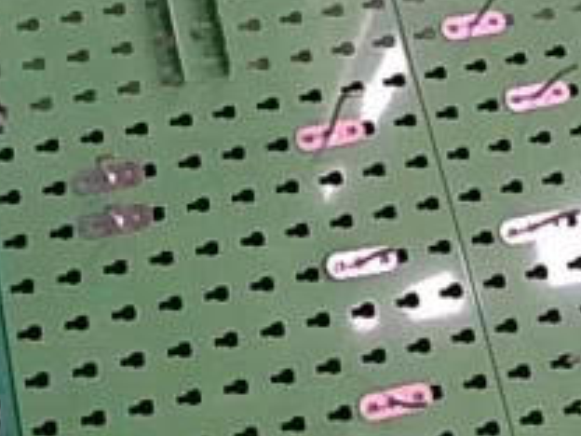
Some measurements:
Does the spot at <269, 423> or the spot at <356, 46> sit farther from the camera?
The spot at <356, 46>
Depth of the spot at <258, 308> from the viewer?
Around 0.669 metres
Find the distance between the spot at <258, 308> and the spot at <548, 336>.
Around 0.334 metres
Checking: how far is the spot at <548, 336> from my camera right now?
Around 0.697 metres
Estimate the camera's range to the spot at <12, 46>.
Around 0.716 metres
